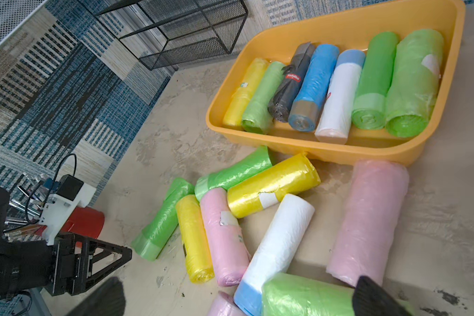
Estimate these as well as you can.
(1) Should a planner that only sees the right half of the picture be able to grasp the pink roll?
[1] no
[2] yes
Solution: [2] yes
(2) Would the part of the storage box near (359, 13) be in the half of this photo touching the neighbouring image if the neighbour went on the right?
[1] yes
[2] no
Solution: [1] yes
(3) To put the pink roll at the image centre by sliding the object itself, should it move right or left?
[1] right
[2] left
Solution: [2] left
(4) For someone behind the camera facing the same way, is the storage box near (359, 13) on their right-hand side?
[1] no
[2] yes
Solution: [2] yes
